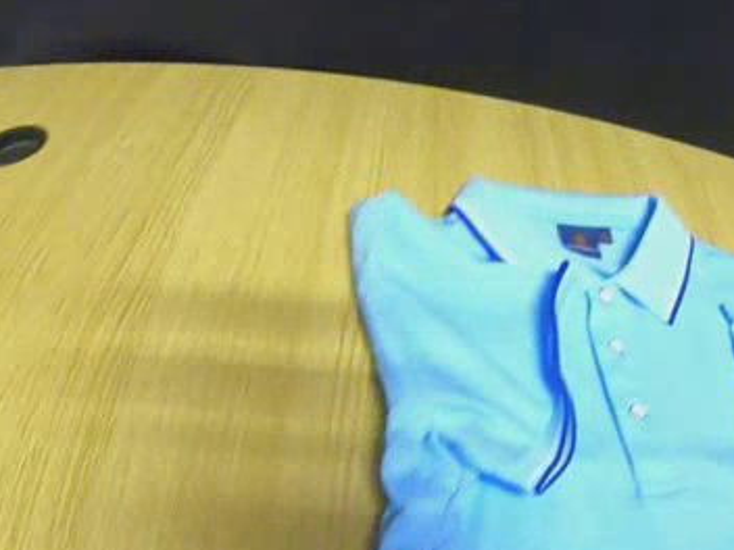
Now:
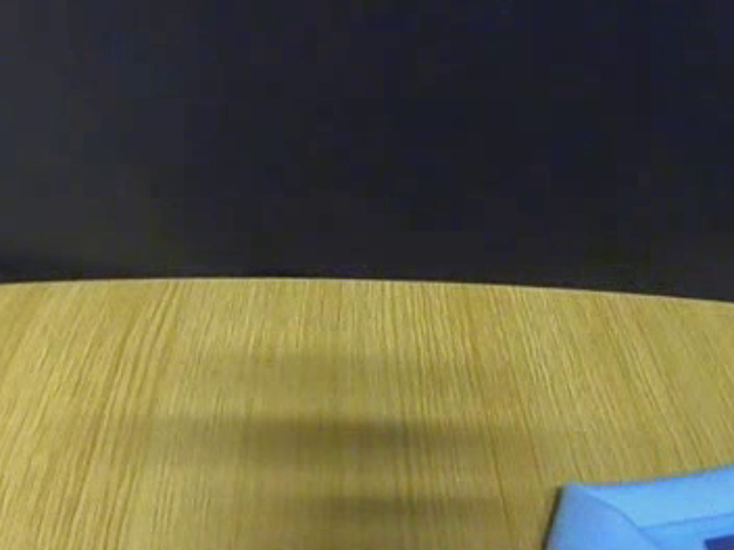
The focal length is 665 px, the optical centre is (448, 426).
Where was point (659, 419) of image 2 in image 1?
[547, 172]
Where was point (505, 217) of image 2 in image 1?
[469, 49]
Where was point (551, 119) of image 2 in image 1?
out of view
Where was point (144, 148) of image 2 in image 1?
out of view
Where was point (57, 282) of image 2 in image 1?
[171, 66]
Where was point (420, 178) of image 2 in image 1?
[418, 19]
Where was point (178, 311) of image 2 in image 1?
[253, 86]
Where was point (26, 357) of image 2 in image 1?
[150, 101]
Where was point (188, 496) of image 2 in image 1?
[251, 165]
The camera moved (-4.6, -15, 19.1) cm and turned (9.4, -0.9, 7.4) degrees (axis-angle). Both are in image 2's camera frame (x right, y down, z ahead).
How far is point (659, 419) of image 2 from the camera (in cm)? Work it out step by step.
Match in image 1: (547, 172)
Lens distortion: too large to triangulate
Depth ≈ 32.6 cm
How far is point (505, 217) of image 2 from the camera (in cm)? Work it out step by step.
Match in image 1: (469, 49)
Lens distortion: too large to triangulate
Depth ≈ 33.8 cm
